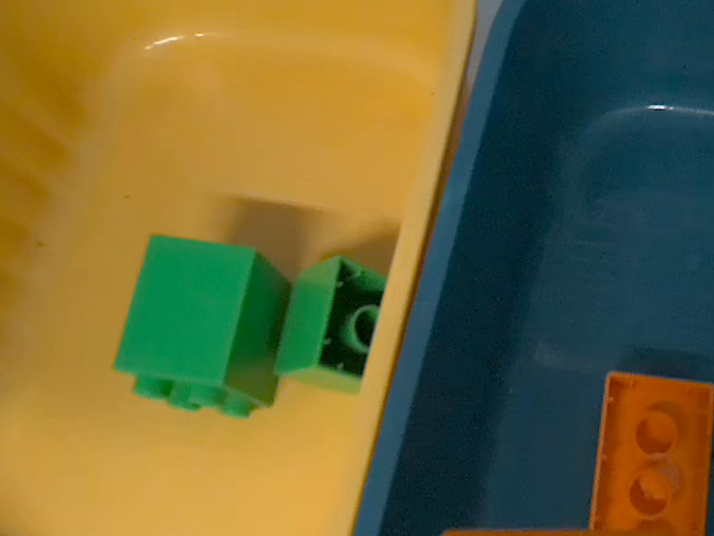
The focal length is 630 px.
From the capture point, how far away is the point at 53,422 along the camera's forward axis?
0.781 ft

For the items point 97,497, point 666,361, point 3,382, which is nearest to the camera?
point 666,361

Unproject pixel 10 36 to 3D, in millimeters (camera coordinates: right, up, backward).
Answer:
(-100, 64, -251)

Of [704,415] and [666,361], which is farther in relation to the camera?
[666,361]

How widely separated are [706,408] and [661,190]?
0.07 meters

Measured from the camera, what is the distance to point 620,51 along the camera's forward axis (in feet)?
0.62

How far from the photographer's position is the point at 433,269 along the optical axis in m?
0.14

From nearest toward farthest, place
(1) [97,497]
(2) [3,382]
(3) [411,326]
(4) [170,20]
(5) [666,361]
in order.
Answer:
(3) [411,326], (5) [666,361], (1) [97,497], (2) [3,382], (4) [170,20]

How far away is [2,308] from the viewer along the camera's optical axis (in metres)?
0.25

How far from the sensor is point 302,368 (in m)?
0.19

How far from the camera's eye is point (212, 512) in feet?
0.69

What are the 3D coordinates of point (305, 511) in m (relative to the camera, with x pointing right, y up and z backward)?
(-0.015, -0.071, -0.199)

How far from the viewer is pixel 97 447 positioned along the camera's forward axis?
230mm

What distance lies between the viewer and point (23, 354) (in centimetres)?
25.0

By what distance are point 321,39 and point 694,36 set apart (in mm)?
131

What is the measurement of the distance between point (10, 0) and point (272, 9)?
75mm

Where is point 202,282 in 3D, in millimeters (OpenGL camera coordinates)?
(-40, -6, -199)

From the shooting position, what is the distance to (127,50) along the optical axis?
10.79 inches

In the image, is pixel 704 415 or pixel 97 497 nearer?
pixel 704 415

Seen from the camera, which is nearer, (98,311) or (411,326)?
(411,326)

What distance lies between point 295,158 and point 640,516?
0.541 ft

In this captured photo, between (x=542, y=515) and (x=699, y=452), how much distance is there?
4.9 cm

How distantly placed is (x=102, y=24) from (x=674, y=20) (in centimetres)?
19.4
